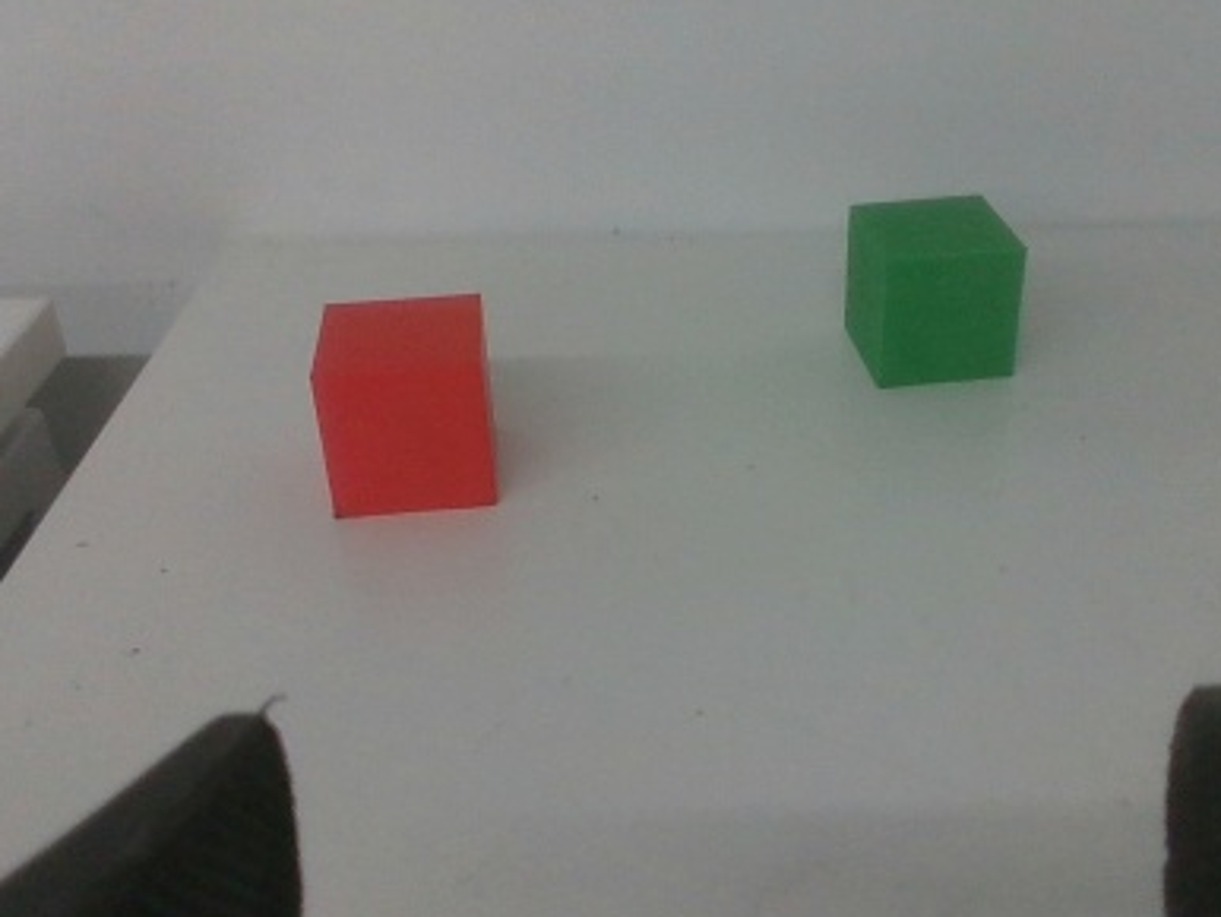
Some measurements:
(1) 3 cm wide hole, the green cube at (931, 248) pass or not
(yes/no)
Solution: no
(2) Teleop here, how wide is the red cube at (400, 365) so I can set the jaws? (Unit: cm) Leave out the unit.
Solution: 5.1
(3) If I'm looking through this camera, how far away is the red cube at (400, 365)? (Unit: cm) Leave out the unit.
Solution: 43.2
